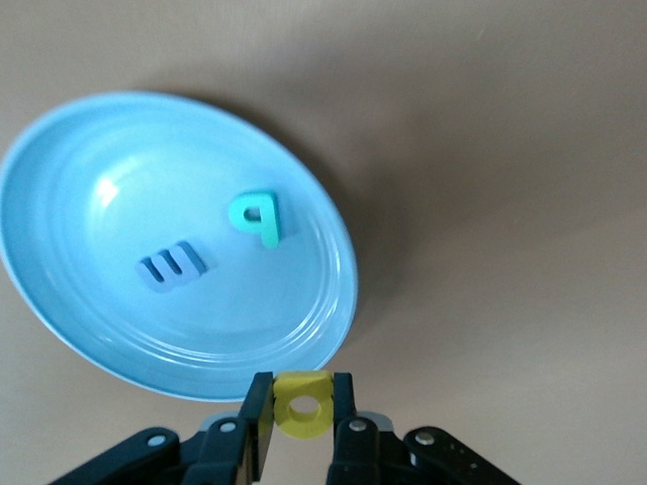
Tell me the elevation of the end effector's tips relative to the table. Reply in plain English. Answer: I'd estimate 8.5 centimetres.
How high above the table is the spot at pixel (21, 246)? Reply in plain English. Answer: It's 2.0 centimetres up.
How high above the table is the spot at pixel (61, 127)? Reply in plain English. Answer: It's 2.0 centimetres up.
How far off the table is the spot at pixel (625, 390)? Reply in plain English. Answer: Its height is 0.0 centimetres.
